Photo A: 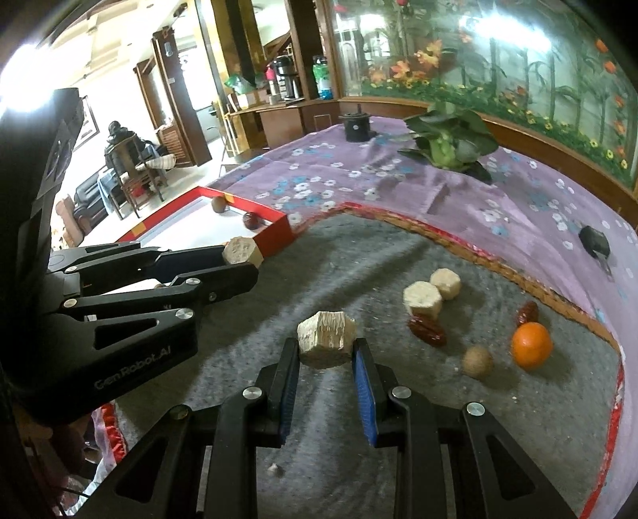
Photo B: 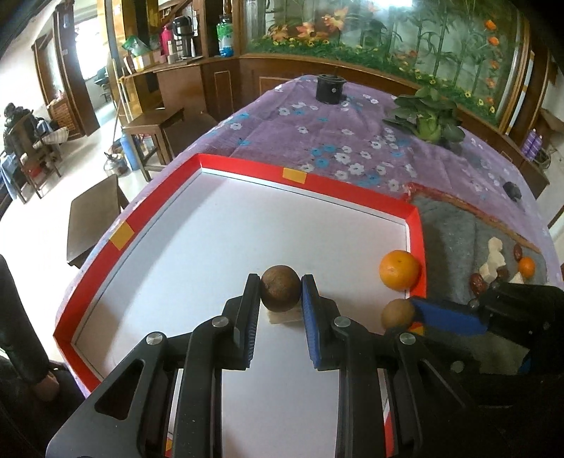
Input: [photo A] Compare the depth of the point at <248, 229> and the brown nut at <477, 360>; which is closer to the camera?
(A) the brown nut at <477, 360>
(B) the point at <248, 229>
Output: (A) the brown nut at <477, 360>
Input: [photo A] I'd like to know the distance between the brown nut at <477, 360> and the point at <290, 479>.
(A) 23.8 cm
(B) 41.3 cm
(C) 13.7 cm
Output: (C) 13.7 cm
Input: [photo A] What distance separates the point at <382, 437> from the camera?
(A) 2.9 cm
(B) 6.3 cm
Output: (B) 6.3 cm
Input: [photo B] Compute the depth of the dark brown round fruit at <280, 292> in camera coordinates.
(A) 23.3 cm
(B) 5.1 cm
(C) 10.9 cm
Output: (C) 10.9 cm
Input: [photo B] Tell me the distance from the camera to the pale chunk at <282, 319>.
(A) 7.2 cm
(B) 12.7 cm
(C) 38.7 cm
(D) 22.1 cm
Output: (B) 12.7 cm
